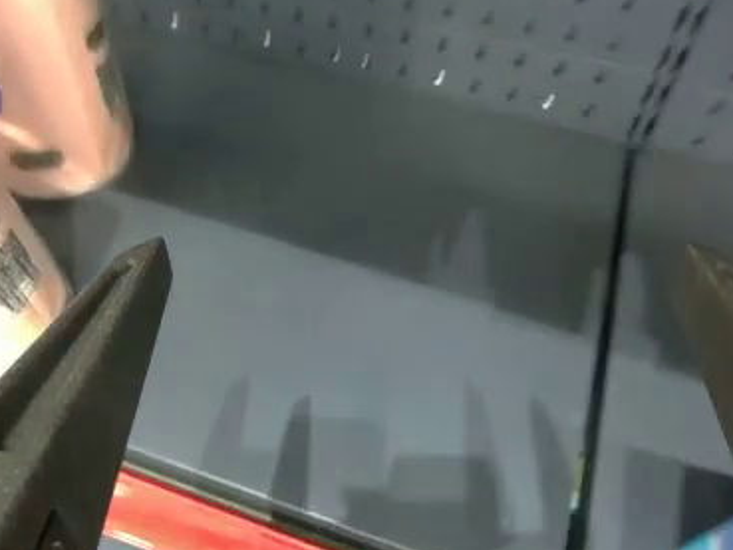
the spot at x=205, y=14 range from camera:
456 mm
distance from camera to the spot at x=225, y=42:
467 mm
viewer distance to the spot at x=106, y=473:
95 mm
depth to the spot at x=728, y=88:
387 mm
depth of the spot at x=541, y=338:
336 mm
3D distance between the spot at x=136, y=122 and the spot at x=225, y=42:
97 mm
